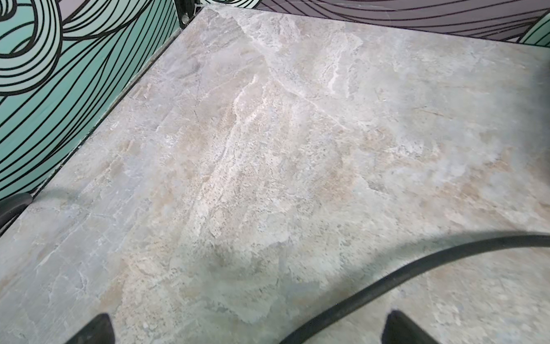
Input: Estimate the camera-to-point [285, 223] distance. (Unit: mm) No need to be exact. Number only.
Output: 199
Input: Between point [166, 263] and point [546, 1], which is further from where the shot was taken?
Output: point [546, 1]
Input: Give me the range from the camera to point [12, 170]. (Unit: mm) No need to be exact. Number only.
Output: 232
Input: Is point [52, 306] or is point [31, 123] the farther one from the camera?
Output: point [31, 123]
